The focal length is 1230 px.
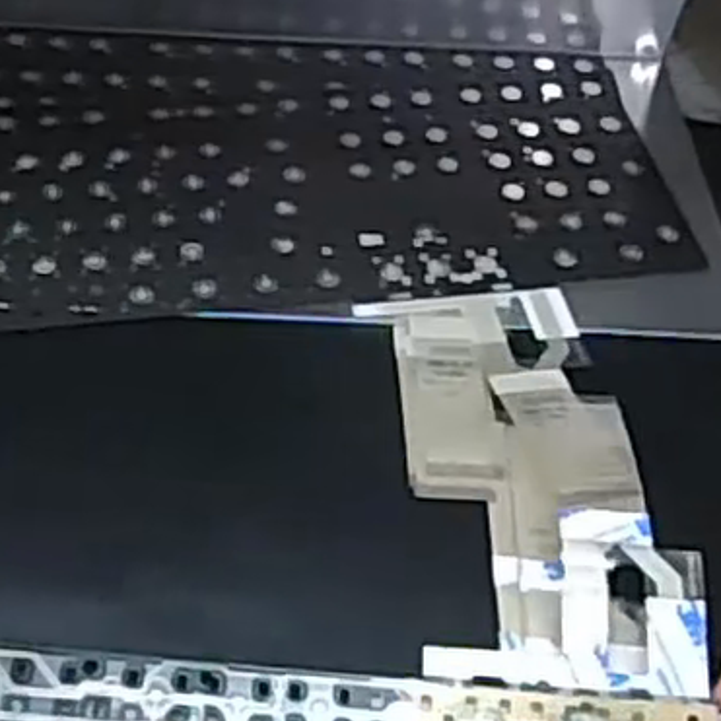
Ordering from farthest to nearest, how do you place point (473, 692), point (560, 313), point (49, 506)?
point (560, 313) > point (49, 506) > point (473, 692)

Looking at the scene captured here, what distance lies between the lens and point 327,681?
37.2 centimetres

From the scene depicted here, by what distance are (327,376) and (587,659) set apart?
13.2 centimetres

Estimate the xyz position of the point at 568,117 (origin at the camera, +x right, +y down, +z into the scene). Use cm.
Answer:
(9.3, -11.0, 55.3)

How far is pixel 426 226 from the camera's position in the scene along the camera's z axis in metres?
0.496

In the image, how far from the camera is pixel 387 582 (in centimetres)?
40.2

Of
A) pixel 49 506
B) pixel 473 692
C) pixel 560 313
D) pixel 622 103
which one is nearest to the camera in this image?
pixel 473 692

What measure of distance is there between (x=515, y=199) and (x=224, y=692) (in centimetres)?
24.4

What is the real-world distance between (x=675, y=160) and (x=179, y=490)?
0.884 ft

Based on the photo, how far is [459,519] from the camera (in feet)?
1.375

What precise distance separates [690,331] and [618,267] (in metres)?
0.037

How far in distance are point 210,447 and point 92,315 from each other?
0.233ft

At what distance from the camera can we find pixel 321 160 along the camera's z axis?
51.5 centimetres

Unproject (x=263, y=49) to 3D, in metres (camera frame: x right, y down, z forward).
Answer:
(-0.045, -0.145, 0.560)

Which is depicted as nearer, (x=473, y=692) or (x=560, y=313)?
(x=473, y=692)

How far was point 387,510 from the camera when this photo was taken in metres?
0.419

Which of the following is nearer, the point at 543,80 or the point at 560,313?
the point at 560,313

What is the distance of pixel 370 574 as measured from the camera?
1.325ft

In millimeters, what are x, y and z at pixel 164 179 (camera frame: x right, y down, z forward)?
(-81, -74, 495)

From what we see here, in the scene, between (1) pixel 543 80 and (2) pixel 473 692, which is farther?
(1) pixel 543 80

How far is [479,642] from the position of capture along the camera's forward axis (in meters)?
0.390

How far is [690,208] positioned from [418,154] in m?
0.115

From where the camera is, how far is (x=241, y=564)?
405mm
